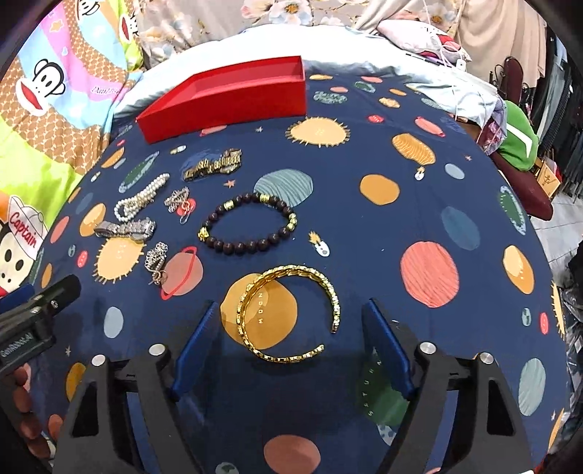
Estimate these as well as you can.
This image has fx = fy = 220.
How far from the camera would you say the surface at x=263, y=388 is? (Unit: centimeters) Round it.
about 10 cm
How far is the surface at x=352, y=257 located from the surface at x=159, y=183? (Unit: centimeters) Round it.
about 19 cm
Give me the direct distance from the surface at x=357, y=201 to the surface at x=263, y=388. (Unit: centimeters) Round it.
about 15 cm
Give me the range from the camera to the surface at x=159, y=183. (Unit: centimeters) Round it.
about 19 cm
How far is the surface at x=352, y=257 from where the picture was taken? (Unit: centimeters) Round it.
about 14 cm
Check the photo: how much farther is the surface at x=357, y=201 than the surface at x=421, y=309? (Unit: centimeters) Round it.
about 5 cm
